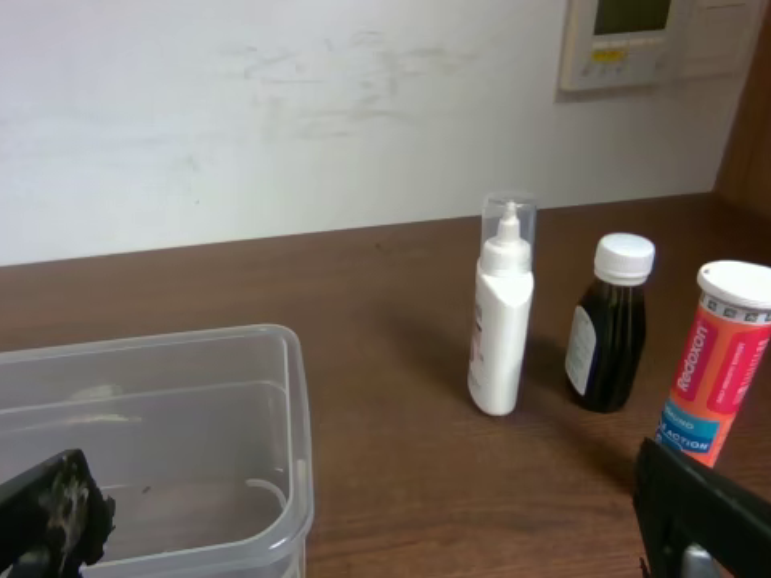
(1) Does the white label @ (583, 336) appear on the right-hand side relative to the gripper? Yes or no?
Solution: yes
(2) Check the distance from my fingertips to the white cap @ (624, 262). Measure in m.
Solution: roughly 0.259 m
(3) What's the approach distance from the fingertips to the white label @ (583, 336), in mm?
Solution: roughly 212 mm
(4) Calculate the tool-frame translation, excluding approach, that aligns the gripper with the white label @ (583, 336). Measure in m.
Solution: right 0.150 m, down 0.092 m
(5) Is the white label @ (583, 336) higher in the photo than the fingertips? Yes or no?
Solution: yes
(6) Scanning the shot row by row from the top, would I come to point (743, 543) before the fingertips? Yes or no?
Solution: no
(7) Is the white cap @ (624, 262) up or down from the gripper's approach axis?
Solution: down
